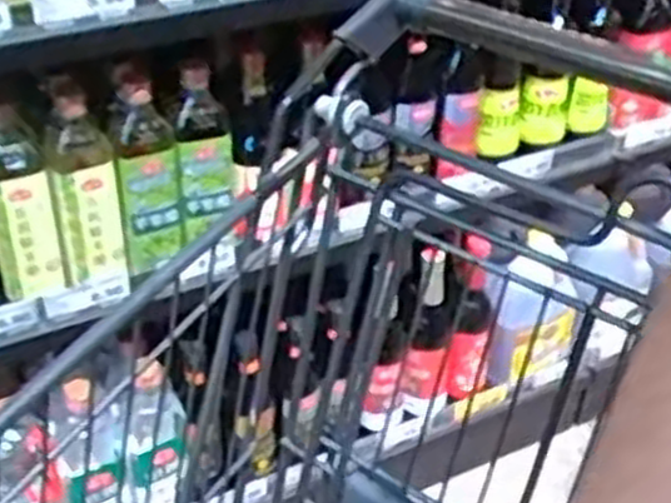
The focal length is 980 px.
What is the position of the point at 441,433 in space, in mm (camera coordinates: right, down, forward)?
(152, 261, 1400)

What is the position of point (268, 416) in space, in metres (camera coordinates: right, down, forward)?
(-0.083, 0.204, 1.207)

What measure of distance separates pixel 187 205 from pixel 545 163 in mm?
491

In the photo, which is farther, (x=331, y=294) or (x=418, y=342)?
(x=418, y=342)

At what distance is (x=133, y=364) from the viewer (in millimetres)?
1072

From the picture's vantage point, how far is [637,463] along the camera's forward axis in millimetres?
390

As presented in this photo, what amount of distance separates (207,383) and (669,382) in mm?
809

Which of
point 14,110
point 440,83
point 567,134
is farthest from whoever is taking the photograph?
point 567,134

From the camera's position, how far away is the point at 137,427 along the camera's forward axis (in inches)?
44.31

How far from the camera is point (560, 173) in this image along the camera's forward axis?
1.284 metres

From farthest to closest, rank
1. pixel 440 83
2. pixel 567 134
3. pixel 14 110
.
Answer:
pixel 567 134 > pixel 440 83 > pixel 14 110

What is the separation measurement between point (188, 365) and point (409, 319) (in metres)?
0.314

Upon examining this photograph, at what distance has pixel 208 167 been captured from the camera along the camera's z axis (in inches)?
40.09

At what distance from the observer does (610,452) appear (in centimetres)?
40.3

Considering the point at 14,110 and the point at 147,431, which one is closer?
the point at 14,110

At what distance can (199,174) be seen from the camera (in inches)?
40.01

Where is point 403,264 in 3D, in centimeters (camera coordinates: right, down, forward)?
(8.4, 1.6, 121.0)

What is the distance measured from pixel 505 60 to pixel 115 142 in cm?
48.0

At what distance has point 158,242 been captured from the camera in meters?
1.026

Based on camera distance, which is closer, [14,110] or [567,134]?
[14,110]

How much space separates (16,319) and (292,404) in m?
0.386

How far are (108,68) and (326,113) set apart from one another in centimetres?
35.3

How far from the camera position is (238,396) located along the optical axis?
3.864ft
